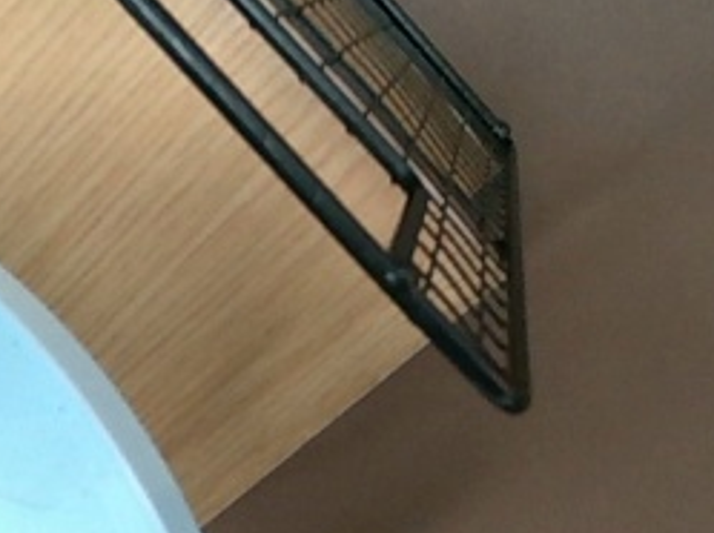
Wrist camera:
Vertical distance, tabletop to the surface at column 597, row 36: 0 centimetres
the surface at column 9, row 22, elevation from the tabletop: 15 centimetres
